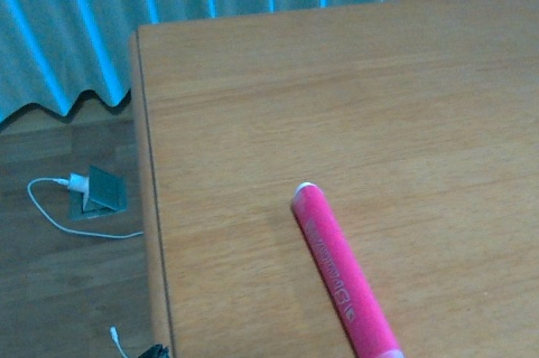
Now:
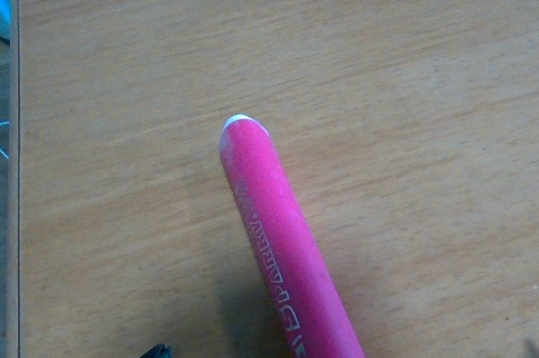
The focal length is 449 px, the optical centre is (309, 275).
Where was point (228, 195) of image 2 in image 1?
[297, 230]
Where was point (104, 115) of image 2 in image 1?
[211, 177]
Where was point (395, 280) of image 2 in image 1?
[402, 284]
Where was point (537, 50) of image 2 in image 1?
[492, 157]
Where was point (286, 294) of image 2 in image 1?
[341, 283]
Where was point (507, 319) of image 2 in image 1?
[468, 309]
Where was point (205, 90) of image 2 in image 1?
[278, 166]
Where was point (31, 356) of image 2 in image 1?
[177, 315]
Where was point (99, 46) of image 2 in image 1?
[203, 132]
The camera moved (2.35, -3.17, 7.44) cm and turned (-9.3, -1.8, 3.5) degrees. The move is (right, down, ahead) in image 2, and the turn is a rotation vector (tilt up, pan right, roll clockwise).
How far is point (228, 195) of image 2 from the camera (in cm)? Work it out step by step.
Same point in image 1: (297, 230)
Lens distortion: small
With the camera's turn undone = (297, 230) rotated by (9.3, 1.8, -3.5) degrees = (306, 155)
Disparity in x = 306 − 228 = 78 px
Pixels from centre = 306 − 309 = -3 px
Depth = (focal length × move right − pixels from centre × move ahead) / disparity = (449 × 2.35 − (-3) × 7.44) / 78 = (1055.15 − (-22.32)) / 78 = 1077.47 / 78 = 13.8 cm
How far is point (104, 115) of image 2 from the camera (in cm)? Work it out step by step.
Same point in image 1: (211, 177)
Lens distortion: small
With the camera's turn undone = (211, 177) rotated by (9.3, 1.8, -3.5) degrees = (213, 104)
Disparity in x = 213 − 104 = 109 px
Pixels from centre = 213 − 309 = -96 px
Depth = (focal length × move right − pixels from centre × move ahead) / disparity = (449 × 2.35 − (-96) × 7.44) / 109 = (1055.15 − (-714.24)) / 109 = 1769.39 / 109 = 16.2 cm
